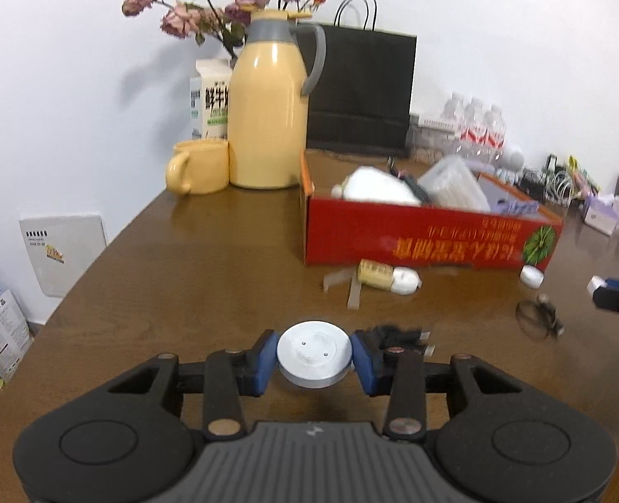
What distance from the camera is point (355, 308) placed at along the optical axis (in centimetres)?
24.8

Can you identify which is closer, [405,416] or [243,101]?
[405,416]

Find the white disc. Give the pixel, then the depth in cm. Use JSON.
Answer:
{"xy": [314, 354], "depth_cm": 13.2}

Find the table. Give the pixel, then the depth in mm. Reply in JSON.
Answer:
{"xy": [185, 274], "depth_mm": 276}

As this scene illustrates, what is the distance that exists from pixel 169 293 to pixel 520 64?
0.983 metres

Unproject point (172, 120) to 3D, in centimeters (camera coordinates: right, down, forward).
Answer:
(-33.9, -32.5, 66.4)

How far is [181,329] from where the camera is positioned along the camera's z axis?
0.703 feet

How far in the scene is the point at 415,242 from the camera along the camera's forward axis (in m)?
0.291

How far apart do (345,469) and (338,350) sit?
0.087 m

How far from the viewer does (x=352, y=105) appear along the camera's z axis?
57.4cm

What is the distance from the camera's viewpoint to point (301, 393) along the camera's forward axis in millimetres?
176

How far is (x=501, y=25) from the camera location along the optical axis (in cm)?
55.2

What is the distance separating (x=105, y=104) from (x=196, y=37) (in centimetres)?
38.1

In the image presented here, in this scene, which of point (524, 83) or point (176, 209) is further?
point (524, 83)

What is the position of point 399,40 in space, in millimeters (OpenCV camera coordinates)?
(178, -427, 500)

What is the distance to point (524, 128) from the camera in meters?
0.692

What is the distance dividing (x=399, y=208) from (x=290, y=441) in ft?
0.805

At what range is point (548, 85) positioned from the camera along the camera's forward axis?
619mm

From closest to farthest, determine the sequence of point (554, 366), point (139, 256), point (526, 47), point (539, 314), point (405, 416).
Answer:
point (405, 416), point (554, 366), point (539, 314), point (139, 256), point (526, 47)
